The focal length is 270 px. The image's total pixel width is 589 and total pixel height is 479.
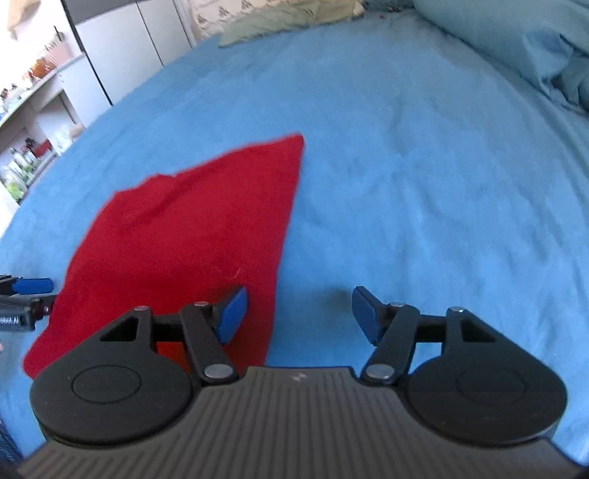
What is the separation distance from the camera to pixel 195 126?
0.358 m

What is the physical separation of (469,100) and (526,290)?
23.3cm

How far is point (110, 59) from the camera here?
87.8cm

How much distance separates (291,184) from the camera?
193 millimetres

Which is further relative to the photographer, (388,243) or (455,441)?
(388,243)

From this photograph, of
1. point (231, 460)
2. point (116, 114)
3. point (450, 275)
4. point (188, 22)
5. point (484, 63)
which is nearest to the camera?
point (231, 460)

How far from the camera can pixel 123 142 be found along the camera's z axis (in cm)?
44.4

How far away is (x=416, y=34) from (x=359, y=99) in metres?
0.465

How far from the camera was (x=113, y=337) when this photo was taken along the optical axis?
0.069m

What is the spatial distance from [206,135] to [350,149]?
0.198 m

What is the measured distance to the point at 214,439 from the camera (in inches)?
1.53

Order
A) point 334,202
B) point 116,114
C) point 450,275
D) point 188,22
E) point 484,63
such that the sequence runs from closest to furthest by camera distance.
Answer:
point 450,275 → point 334,202 → point 484,63 → point 116,114 → point 188,22

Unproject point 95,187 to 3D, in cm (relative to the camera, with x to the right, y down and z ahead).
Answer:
(-31.4, -7.5, 33.6)

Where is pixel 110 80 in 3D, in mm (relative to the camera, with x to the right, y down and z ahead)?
(-889, -735, 911)

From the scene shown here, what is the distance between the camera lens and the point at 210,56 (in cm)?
88.0

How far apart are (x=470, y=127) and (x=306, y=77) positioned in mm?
281

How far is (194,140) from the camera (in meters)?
0.323

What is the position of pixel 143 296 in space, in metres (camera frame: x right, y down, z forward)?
(-0.097, 0.038, 0.149)

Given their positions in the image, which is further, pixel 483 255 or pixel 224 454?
pixel 483 255

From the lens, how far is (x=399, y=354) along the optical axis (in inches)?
2.54

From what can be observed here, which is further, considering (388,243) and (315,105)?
(315,105)

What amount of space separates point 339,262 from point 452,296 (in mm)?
65

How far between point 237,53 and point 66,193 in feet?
2.256
